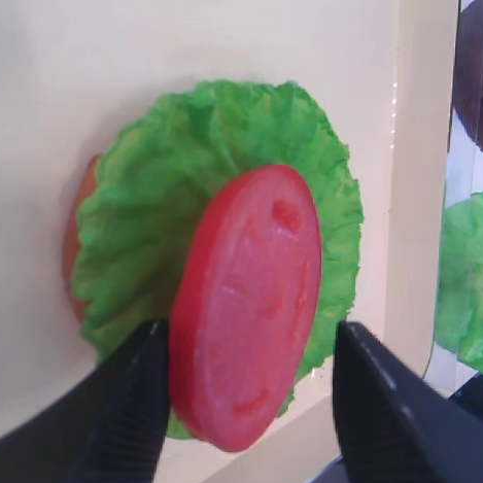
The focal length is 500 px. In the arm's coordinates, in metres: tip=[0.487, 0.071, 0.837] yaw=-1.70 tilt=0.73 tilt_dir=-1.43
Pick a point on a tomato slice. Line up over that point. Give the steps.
Tomato slice: pixel (247, 303)
Going straight down, the gripper lands at: (246, 337)
Gap right in the image ≈ 0.001 m
Gap up in the image ≈ 0.008 m
Image right, in the arm's axes = (cos(yaw), sin(yaw)) = (cos(-1.70), sin(-1.70)) = (-0.129, -0.992)
Image up, in the arm's axes = (-sin(yaw), cos(yaw)) = (0.992, -0.129)
Move = gap right × image right + gap up × image up = 0.001 × (-0.129, -0.992) + 0.008 × (0.992, -0.129) = (0.008, -0.002) m
Goal = tip + move = (0.487, 0.071) + (0.008, -0.002) = (0.495, 0.069) m
Length of the move = √(0.008² + (-0.002)²) = 0.008 m
Lined up before moving (within 0.02 m)? 0.008 < 0.02, so yes
